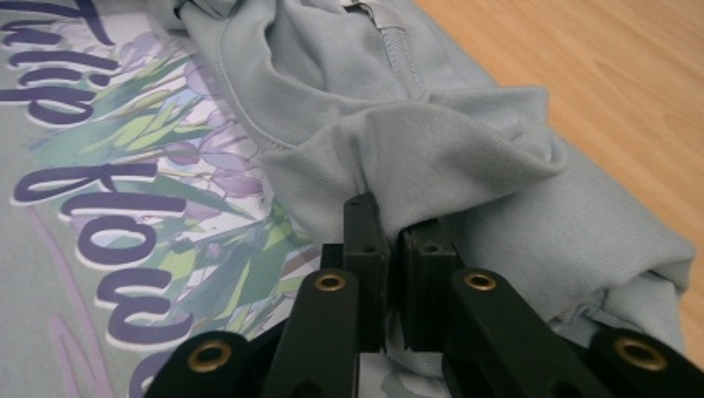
> Can you tell how far the point at (160,136) is from the camera?
1) 264 mm
2) 126 mm
2)
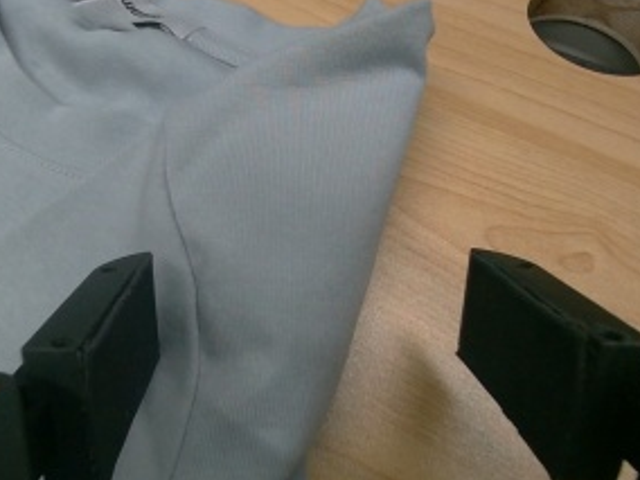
> Can you tell how far the point at (596,111) is from the camera?
1) 111 mm
2) 163 mm
3) 239 mm
4) 351 mm
2)
